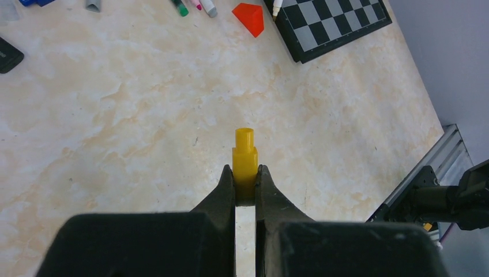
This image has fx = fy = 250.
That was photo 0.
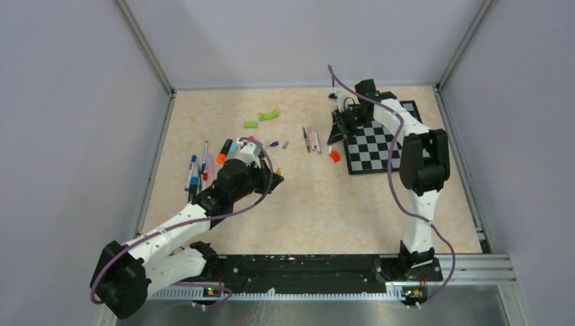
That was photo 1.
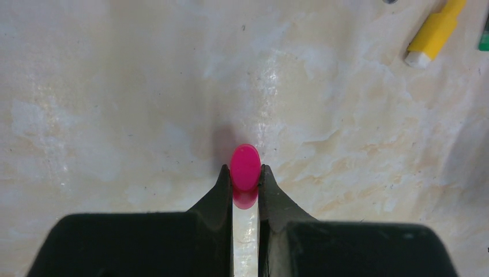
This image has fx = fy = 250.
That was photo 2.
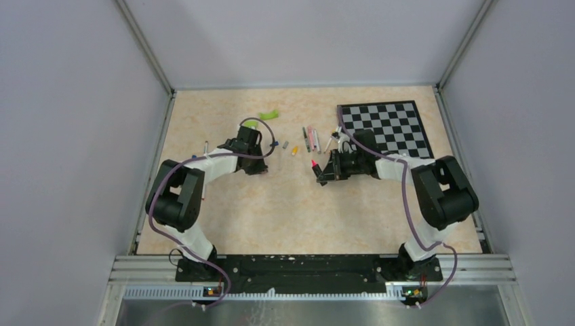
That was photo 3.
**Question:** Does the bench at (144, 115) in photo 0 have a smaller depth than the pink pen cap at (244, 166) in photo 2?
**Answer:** no

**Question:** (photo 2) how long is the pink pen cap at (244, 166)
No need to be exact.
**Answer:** about 35 millimetres

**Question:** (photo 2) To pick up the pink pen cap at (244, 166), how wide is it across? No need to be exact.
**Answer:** about 14 millimetres

